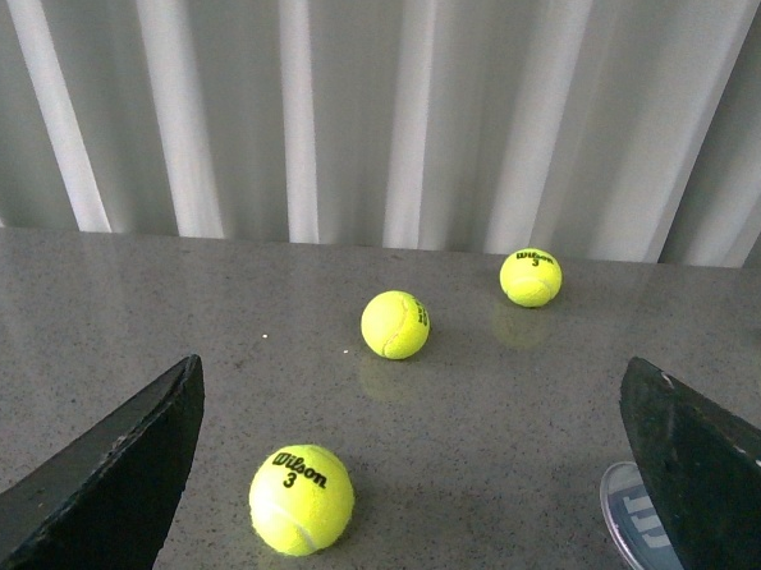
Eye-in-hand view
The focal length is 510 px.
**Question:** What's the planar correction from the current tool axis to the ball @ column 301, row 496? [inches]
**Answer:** 1.8 in left; 8.2 in down

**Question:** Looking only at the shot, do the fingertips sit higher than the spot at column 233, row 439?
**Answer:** Yes

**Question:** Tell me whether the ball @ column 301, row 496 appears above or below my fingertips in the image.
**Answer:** Below

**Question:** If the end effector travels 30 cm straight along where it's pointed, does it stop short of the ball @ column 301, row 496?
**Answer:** No

